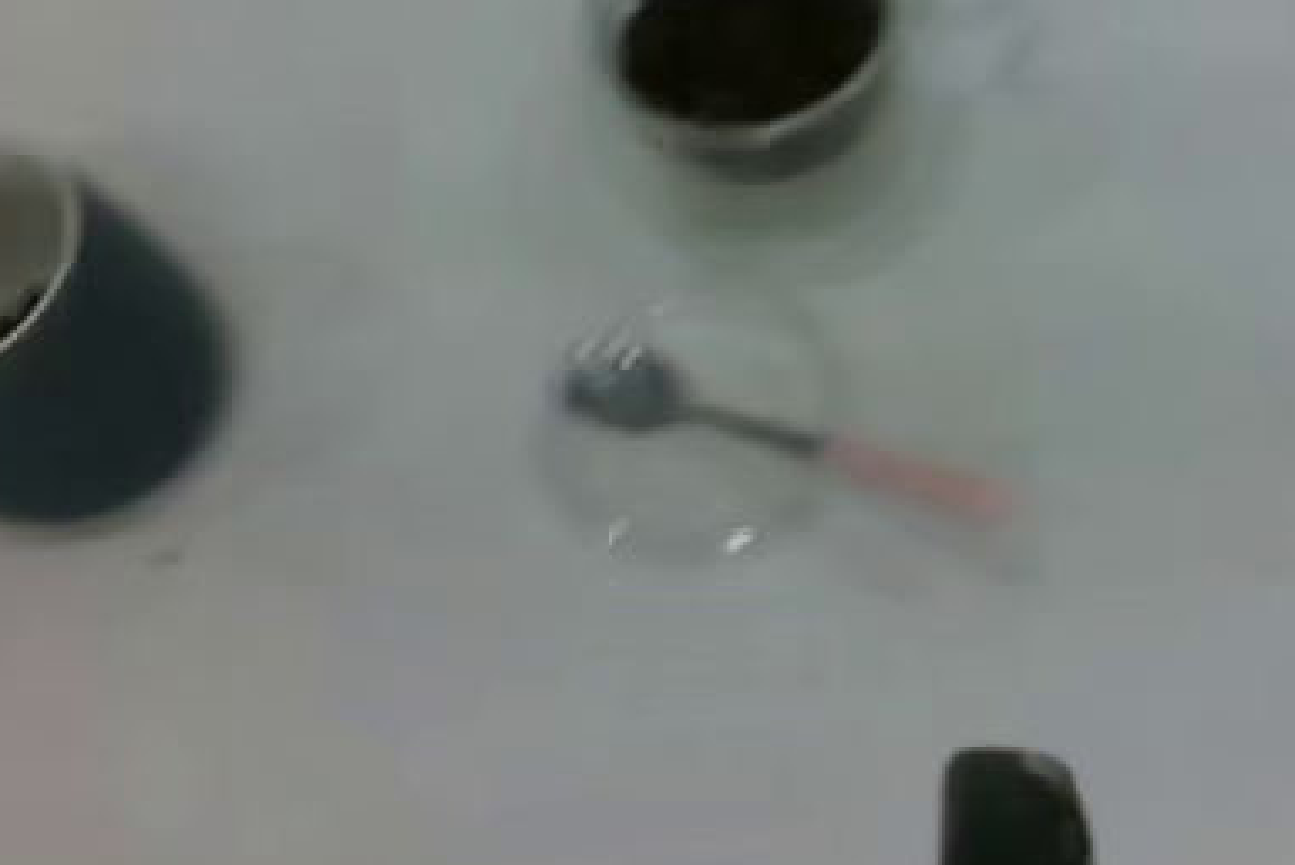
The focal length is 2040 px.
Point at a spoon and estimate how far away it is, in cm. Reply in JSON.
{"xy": [623, 385], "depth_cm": 57.0}
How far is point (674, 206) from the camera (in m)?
0.60
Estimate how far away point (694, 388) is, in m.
0.57
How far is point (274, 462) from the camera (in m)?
0.58
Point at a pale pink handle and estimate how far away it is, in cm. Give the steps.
Pixel: (886, 469)
Opposite edges: (822, 448), (1011, 509)
Size in the image = sqrt((1011 - 822)^2 + (509 - 448)^2) = 199 px
Real size ≈ 5.3 cm
Distance from the camera = focal length * real size / size in the image = 2040 * 5.3 / 199 = 54.3 cm
